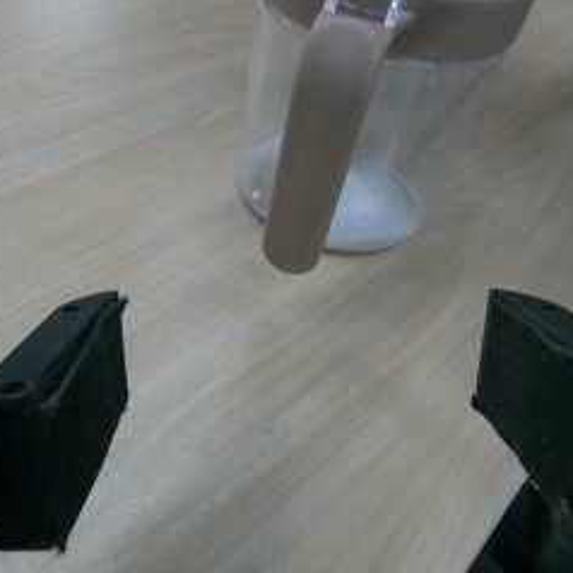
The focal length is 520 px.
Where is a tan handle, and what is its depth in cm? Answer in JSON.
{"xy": [350, 39], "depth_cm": 11.5}
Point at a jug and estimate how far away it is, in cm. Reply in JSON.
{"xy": [374, 63], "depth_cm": 11.7}
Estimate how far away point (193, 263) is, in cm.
18.6
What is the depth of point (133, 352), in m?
0.159
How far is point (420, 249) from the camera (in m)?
0.206
